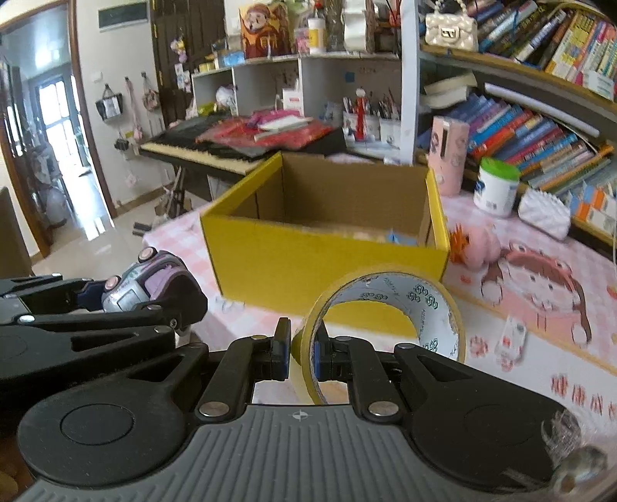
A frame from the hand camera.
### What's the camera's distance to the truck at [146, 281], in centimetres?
About 15.1 centimetres.

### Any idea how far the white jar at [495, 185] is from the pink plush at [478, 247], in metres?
Best guess: 0.209 metres.

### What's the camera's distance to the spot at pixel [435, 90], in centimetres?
I'd say 57.1 centimetres.

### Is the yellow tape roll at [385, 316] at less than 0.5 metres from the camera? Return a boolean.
True

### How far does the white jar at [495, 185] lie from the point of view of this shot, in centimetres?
The depth is 45.9 centimetres.

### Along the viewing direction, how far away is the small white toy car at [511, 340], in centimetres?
24.8 centimetres from the camera.

